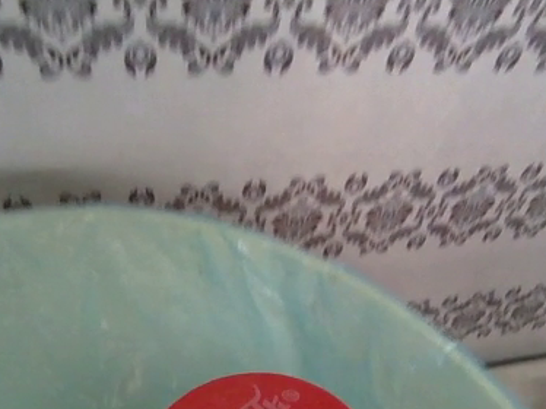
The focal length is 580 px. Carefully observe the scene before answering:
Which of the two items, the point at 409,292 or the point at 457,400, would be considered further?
the point at 409,292

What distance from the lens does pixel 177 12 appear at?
9.10 inches

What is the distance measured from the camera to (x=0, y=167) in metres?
0.256

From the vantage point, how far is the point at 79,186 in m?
0.276

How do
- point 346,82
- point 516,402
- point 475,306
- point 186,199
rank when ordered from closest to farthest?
1. point 516,402
2. point 346,82
3. point 186,199
4. point 475,306

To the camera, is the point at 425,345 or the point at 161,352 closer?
the point at 425,345

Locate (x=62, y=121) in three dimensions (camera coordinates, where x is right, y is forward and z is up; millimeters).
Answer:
(-91, 250, 35)

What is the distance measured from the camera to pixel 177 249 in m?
0.191

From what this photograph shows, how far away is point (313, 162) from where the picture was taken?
308 mm

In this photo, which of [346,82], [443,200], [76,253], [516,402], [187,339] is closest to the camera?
[516,402]

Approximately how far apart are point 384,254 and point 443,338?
21.5 centimetres

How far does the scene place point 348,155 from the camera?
31.2 centimetres

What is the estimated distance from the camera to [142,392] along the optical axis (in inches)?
8.42

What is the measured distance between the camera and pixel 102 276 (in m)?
0.191

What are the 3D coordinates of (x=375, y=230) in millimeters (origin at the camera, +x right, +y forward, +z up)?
(65, 364, -17)

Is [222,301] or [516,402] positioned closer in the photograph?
[516,402]

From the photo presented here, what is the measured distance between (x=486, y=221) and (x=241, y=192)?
18.0 cm

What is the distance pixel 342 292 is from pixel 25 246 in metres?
0.102

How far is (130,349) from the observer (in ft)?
0.675

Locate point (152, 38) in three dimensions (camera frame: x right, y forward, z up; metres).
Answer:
(-0.048, 0.235, 0.066)

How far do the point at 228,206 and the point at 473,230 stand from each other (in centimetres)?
17.9

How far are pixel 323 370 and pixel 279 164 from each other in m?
0.134

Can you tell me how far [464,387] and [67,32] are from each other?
0.189m
